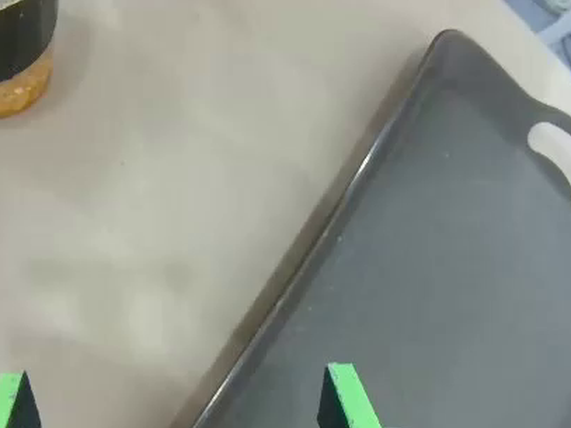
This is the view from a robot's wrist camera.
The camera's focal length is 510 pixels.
distant one of pixel (528, 184), pixel (164, 308)	pixel (528, 184)
pixel (271, 89) z-depth (cm)	28.3
range to pixel (442, 407) (cm)	28.5
pixel (257, 421) z distance from camera (cm)	24.5
pixel (267, 358) depth (cm)	25.3
pixel (100, 404) camera depth (cm)	22.2
d(pixel (257, 421), pixel (100, 404)) (cm)	8.0
